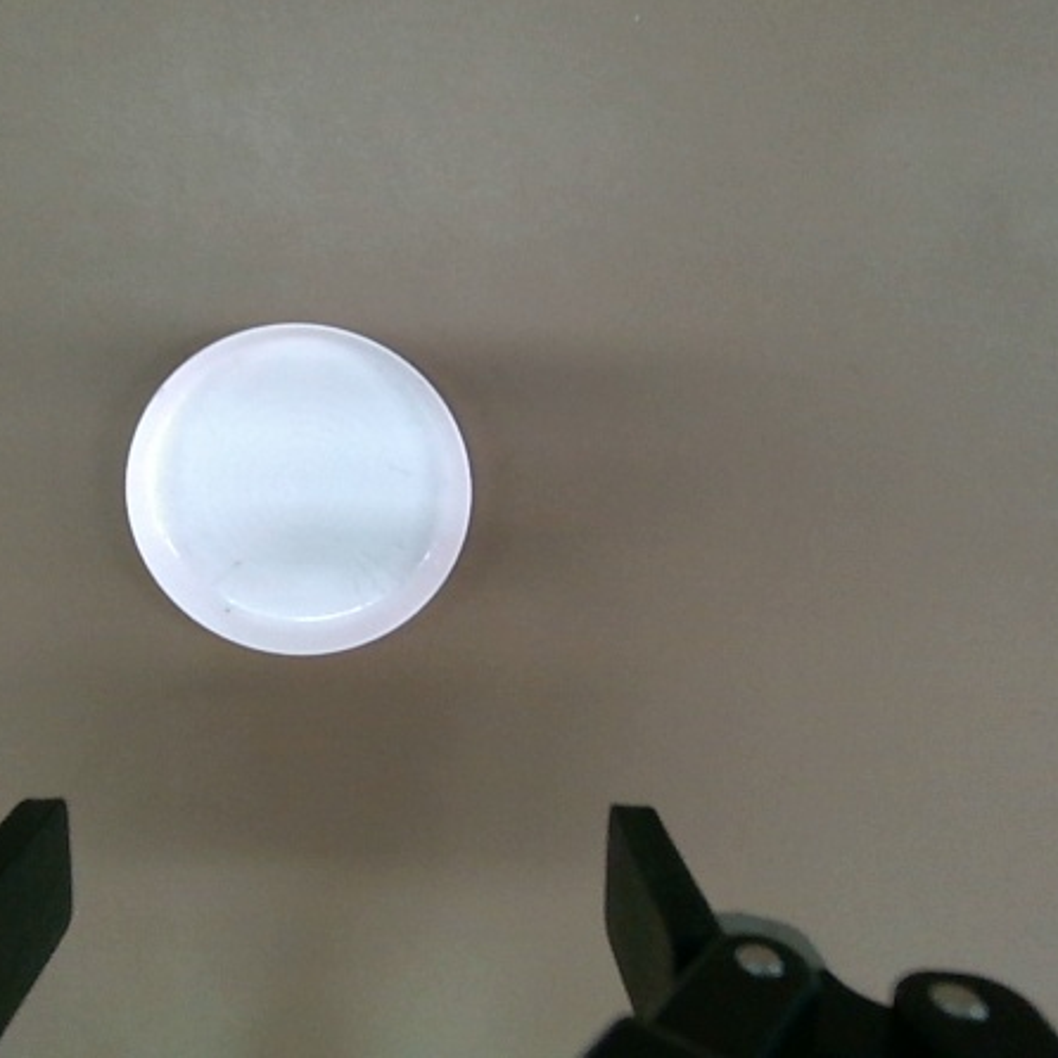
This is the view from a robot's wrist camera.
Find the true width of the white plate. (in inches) I'd say 7.3 in.
